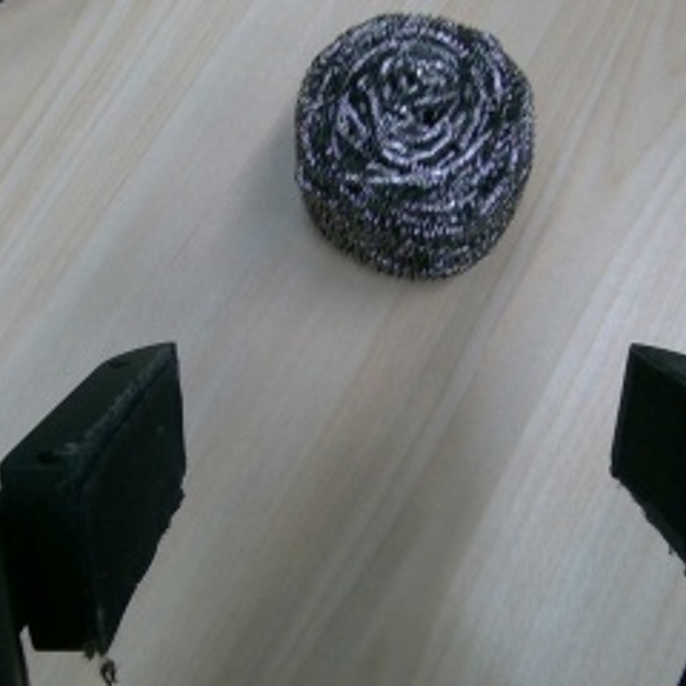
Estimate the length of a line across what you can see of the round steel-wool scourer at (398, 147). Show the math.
True size ≈ 5.2 cm
Edge pixels: (298, 147), (533, 147)
Size in the image = 533 - 298 = 235 px
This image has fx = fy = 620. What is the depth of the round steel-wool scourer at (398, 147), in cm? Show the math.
Distance = focal length × true size / size in the image = 620 × 5.2 / 235 = 13.7 cm
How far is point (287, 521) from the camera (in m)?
0.158
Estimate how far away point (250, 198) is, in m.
0.173
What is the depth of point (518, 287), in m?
0.169
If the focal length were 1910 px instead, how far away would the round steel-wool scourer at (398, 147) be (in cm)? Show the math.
Distance = focal length × true size / size in the image = 1910 × 5.2 / 235 = 42.3 cm
